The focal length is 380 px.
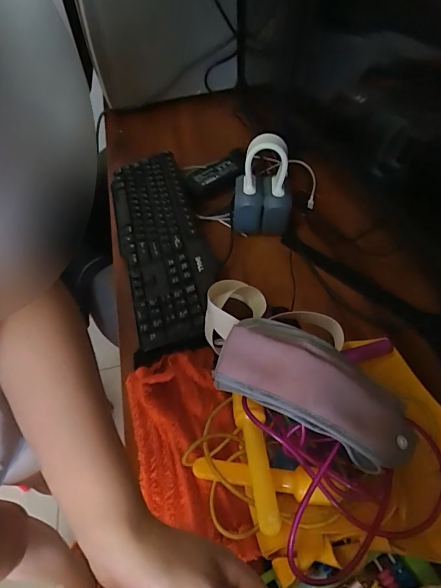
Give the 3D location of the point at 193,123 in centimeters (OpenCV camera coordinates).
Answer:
(-6.9, -43.1, 96.6)

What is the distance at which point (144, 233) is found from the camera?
659 mm

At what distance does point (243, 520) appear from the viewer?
384mm

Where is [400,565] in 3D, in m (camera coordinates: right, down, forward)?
(0.173, 0.260, 0.365)

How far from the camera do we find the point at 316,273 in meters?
0.624

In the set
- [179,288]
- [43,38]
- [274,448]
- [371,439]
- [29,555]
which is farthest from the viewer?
[43,38]

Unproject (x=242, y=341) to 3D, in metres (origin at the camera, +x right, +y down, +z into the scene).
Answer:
(0.021, 0.047, 0.376)

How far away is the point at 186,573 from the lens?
0.257 m

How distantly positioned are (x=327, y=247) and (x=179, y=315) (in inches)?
12.49

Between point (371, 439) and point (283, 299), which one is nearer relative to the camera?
point (371, 439)

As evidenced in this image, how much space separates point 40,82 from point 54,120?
9.7 cm

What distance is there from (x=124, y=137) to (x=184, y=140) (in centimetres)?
15.9

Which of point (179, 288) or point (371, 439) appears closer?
point (371, 439)

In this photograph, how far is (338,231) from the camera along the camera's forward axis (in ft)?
2.256

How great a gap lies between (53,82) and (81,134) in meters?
0.144

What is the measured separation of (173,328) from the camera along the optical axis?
0.520m

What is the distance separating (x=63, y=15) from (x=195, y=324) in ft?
3.091

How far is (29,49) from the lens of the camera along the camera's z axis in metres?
1.026

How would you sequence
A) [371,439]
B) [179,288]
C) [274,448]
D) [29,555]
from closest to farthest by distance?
[371,439] < [274,448] < [179,288] < [29,555]

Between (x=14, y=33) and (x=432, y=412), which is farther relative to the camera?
(x=14, y=33)

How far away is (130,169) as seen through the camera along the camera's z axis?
2.616 ft

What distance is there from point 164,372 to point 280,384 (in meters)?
0.195

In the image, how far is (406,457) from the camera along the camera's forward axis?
33.2 cm
